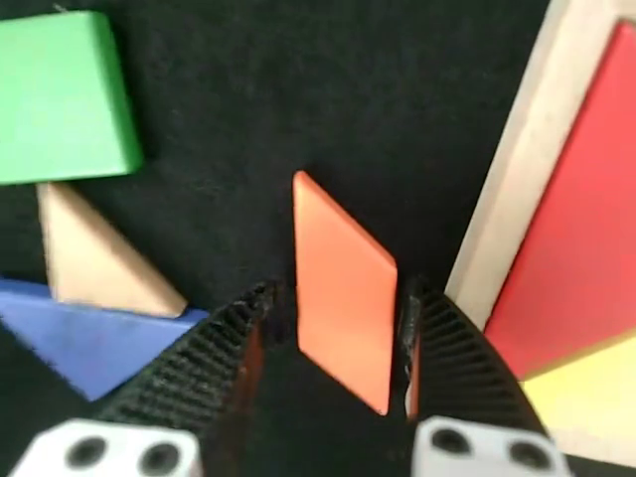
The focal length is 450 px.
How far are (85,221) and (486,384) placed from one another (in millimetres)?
103

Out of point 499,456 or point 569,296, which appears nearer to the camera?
point 499,456

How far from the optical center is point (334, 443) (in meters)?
0.151

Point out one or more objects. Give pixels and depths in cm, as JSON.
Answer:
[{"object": "orange parallelogram", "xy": [342, 289], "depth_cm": 12.0}, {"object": "tan triangle", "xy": [94, 258], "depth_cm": 12.0}, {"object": "dark blue triangle", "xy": [80, 332], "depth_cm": 13.1}]

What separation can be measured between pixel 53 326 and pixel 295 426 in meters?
0.080

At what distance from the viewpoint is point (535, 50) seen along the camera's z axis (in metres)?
0.095

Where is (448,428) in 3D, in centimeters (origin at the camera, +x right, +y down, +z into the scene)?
(2.3, 3.4, 7.8)

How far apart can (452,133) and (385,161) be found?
16mm

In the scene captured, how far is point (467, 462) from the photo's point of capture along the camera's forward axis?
71 mm

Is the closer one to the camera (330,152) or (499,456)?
(499,456)

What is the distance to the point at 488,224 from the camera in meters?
0.109

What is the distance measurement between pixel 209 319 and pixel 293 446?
0.070 meters

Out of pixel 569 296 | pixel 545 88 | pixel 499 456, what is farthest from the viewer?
pixel 569 296

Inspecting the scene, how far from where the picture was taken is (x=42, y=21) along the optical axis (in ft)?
0.311

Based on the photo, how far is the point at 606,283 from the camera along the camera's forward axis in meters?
0.114

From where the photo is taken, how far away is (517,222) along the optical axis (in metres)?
0.109

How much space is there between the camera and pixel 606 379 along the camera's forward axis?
0.416ft

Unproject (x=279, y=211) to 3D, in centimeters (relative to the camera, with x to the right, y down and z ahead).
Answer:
(-0.8, -0.5, 11.6)
